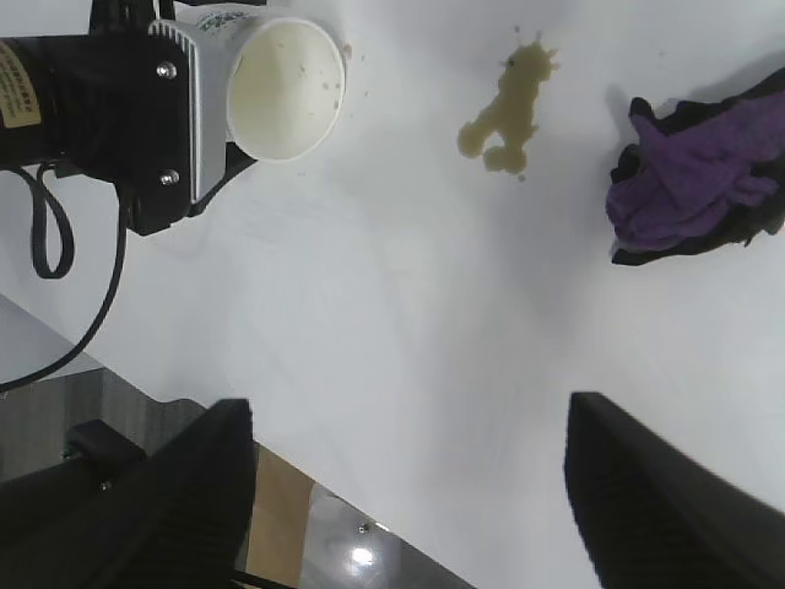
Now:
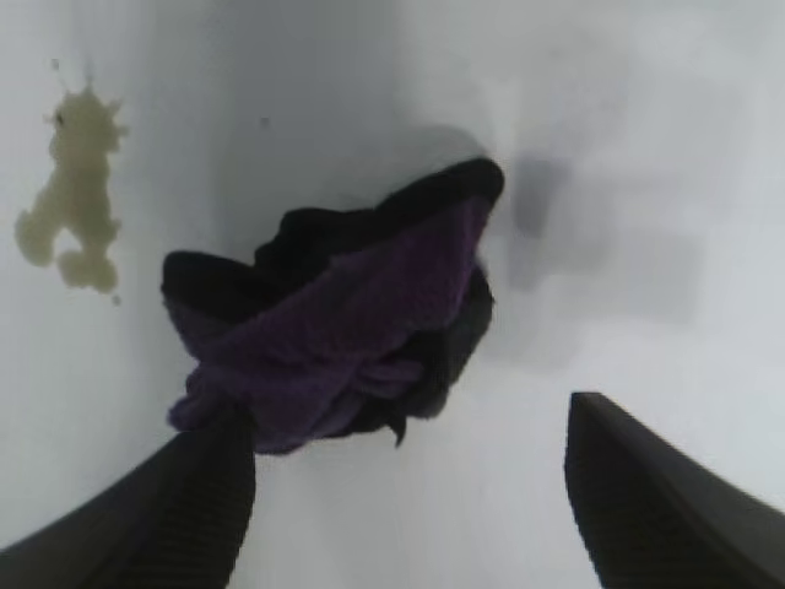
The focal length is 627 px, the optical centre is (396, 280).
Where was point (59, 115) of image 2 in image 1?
[511, 60]
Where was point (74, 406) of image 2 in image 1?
[469, 255]
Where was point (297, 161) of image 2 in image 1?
[679, 80]
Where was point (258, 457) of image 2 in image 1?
[604, 290]
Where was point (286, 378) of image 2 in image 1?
[699, 167]
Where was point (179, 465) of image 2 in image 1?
on the gripper
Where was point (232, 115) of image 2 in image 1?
[637, 53]
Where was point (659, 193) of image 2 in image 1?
out of view
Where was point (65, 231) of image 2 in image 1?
[495, 134]
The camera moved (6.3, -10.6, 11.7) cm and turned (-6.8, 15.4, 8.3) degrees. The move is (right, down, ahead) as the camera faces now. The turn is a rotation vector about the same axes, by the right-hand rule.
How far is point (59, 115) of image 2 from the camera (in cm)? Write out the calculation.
In image 1: (511, 60)
Lens distortion: small
With the camera's turn undone = (511, 60) rotated by (6.8, -15.4, -8.3) degrees = (303, -29)
Shift in x = 303 − 59 = 244 px
Pixels from centre = 303 − 396 = -93 px
Depth = (focal length × move right − pixels from centre × move ahead) / shift = (627 × 6.3 − (-93) × 11.7) / 244 = (3950.1 − (-1088.1)) / 244 = 5038.2 / 244 = 20.6 cm
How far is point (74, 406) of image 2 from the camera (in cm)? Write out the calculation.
In image 1: (469, 255)
Lens distortion: small
With the camera's turn undone = (469, 255) rotated by (6.8, -15.4, -8.3) degrees = (290, 181)
Shift in y = 181 − 406 = -225 px
Pixels from centre = 181 − 280 = -99 px
Depth = (focal length × move down − pixels from centre × move ahead) / shift = (627 × (-10.6) − (-99) × 11.7) / (-225) = (-6646.2 − (-1158.3)) / (-225) = -5487.9 / (-225) = 24.4 cm
